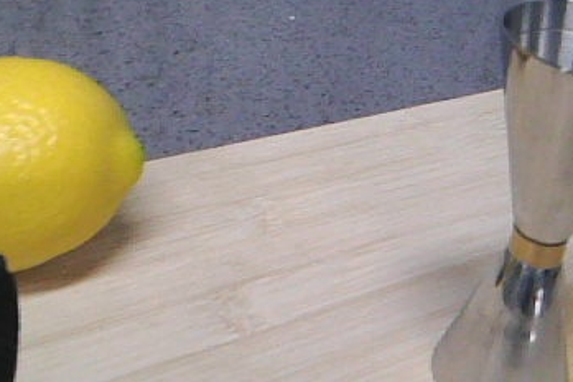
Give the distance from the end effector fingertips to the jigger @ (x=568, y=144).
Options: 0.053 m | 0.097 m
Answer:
0.097 m
